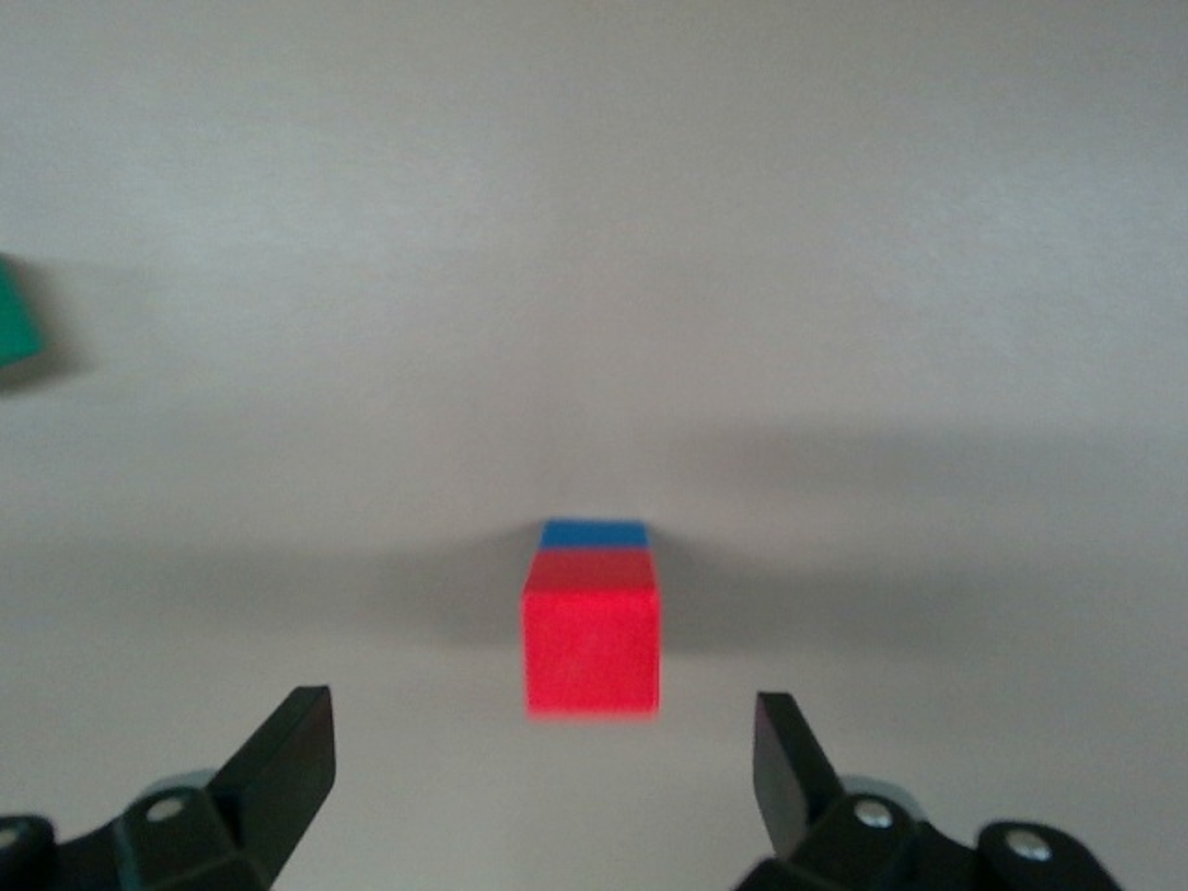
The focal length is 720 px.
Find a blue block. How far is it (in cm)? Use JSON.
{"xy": [563, 533], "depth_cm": 32.8}
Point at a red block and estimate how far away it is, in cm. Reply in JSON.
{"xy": [591, 602], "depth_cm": 25.5}
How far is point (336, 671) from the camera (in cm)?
36.6
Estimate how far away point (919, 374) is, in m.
0.333
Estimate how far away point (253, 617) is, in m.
0.361
